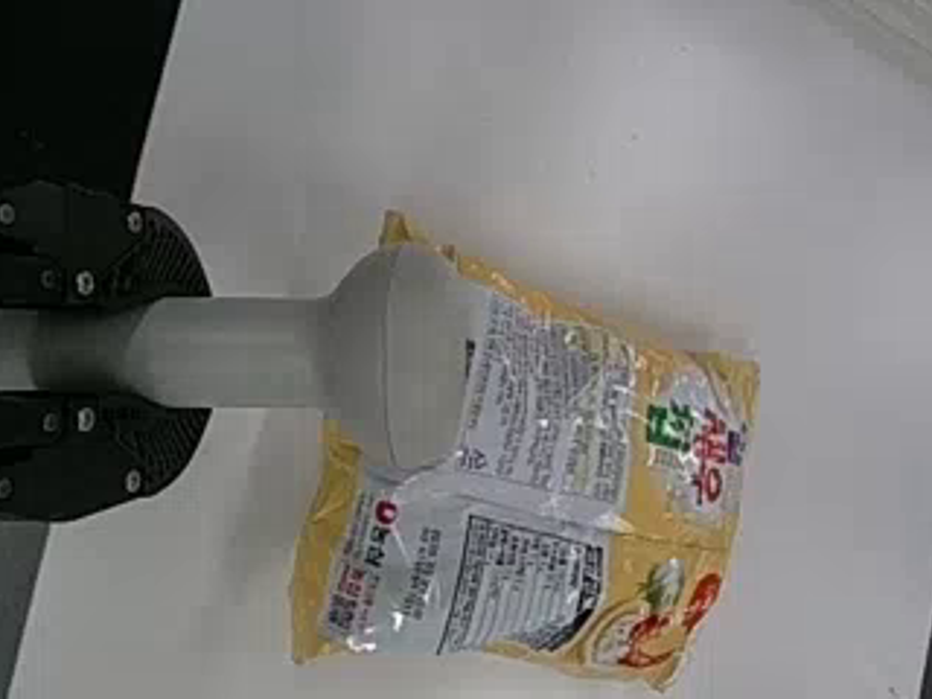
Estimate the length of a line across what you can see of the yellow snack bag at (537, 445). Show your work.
True size ≈ 15.3 cm
Edge pixels: (490, 650), (569, 307)
Apparent size = √((569 - 490)² + (650 - 307)²) = 352 px
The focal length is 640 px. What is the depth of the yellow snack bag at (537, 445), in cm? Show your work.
Depth = focal length × true size / apparent size = 640 × 15.3 / 352 = 27.8 cm
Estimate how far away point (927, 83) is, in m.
0.437
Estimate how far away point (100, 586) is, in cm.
26.0
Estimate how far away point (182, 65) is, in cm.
26.3
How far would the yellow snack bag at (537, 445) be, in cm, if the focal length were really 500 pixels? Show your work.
Depth = focal length × true size / apparent size = 500 × 15.3 / 352 = 21.7 cm
